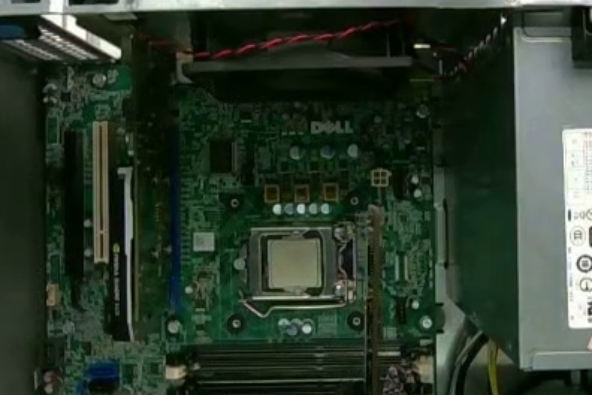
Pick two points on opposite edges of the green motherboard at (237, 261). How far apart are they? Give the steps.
Physical span ≈ 24.1 cm
Edges: (48, 261), (434, 261)
Span in pixels = 434 - 48 = 386 px
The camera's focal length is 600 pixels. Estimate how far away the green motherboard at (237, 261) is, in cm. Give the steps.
Depth = focal length · physical span / span in pixels = 600 · 24.1 / 386 = 37.5 cm
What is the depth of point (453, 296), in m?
0.365
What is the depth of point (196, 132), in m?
0.372
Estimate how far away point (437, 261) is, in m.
0.377
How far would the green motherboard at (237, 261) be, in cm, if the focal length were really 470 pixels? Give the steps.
Depth = focal length · physical span / span in pixels = 470 · 24.1 / 386 = 29.3 cm
